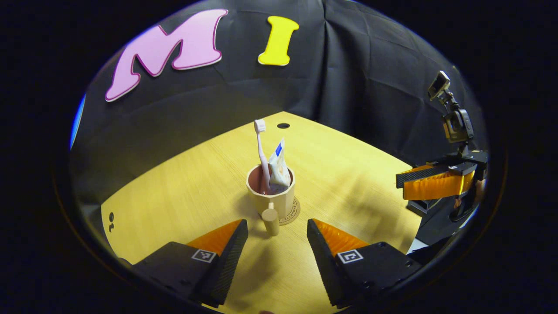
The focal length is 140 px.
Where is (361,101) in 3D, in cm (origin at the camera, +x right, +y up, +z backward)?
(45.3, 36.3, -59.9)

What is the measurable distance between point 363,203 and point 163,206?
53.0 centimetres

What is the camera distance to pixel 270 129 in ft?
1.806

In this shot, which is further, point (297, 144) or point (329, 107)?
point (329, 107)

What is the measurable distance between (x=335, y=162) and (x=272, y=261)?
13.54 inches

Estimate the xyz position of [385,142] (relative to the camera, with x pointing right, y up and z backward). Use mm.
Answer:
(635, 122, -638)

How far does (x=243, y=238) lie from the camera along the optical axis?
0.118 meters

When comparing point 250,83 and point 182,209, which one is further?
point 250,83

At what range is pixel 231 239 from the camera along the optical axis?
9.4 centimetres

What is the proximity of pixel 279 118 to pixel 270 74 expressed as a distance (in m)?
0.246

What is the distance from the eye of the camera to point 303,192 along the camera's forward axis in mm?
322

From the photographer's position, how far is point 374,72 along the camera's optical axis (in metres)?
0.418

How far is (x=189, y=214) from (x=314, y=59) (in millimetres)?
874

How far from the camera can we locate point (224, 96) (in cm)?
39.9

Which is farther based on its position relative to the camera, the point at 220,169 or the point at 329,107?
the point at 329,107

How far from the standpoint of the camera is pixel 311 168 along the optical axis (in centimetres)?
38.2

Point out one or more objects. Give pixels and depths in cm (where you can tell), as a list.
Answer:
- beige cup [276, 199]: 19.6 cm
- round coaster [294, 213]: 28.0 cm
- white toothpaste tube [279, 168]
- pink toothbrush [261, 152]
- peg-like handle [270, 221]
- wooden desktop [182, 192]: 31.5 cm

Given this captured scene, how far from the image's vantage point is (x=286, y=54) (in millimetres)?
397
